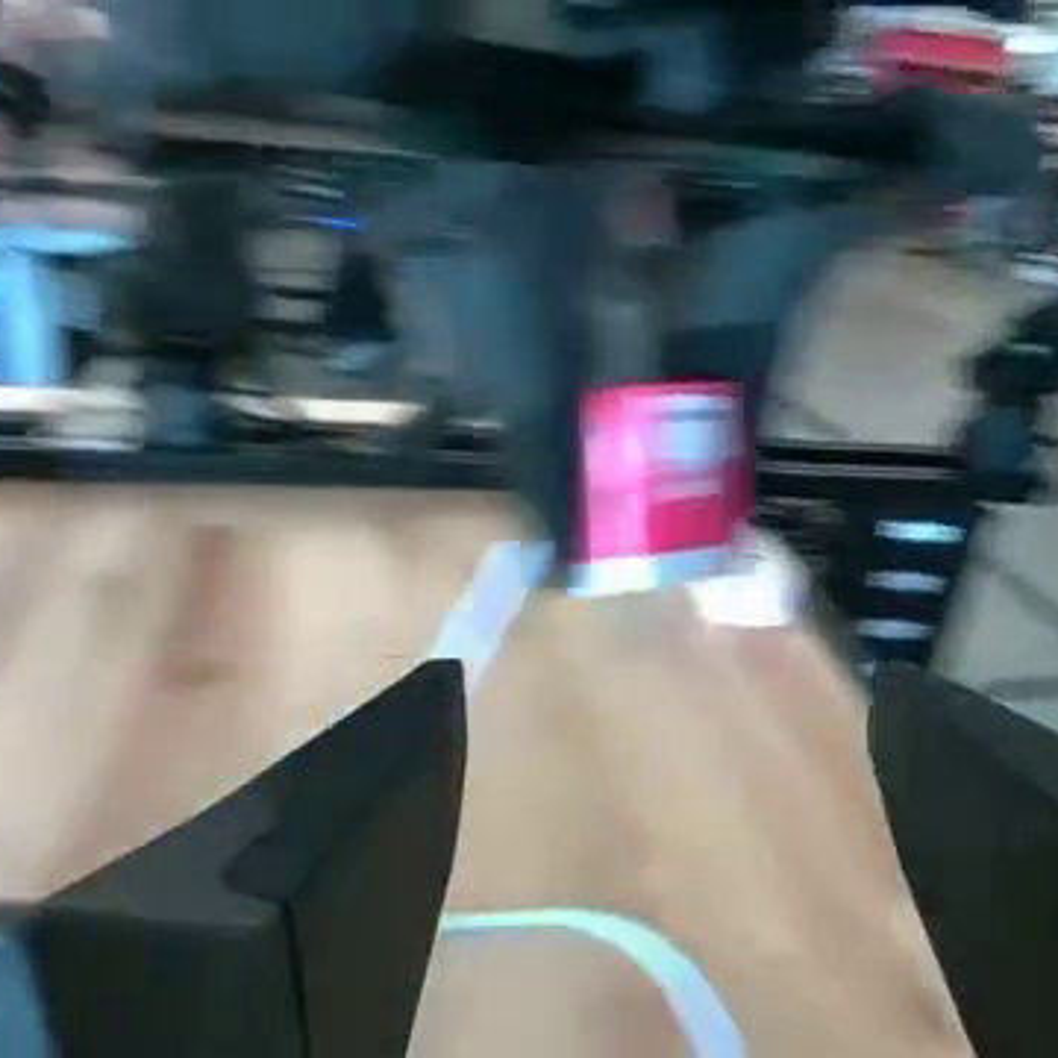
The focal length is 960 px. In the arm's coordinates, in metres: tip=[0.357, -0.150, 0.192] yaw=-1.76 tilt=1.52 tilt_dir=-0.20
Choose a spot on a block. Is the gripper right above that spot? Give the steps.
Block: at (653, 468)
Where the gripper would land: below the image
Gap right in the image ≈ 0.004 m
Gap up in the image ≈ 0.073 m
Image right, in the arm's axes = (cos(yaw), sin(yaw)) = (cos(-1.76), sin(-1.76)) = (-0.188, -0.982)
Image up, in the arm's axes = (-sin(yaw), cos(yaw)) = (0.982, -0.188)
Move = gap right · image right + gap up · image up = 0.004 · (-0.188, -0.982) + 0.073 · (0.982, -0.188) = (0.071, -0.018) m
Target = tip + move = (0.357, -0.150) + (0.071, -0.018) = (0.428, -0.168) m
Length of the move = √(0.071² + (-0.018)²) = 0.073 m
Lined up (within 0.02 m)? 0.073 ≥ 0.02, so no
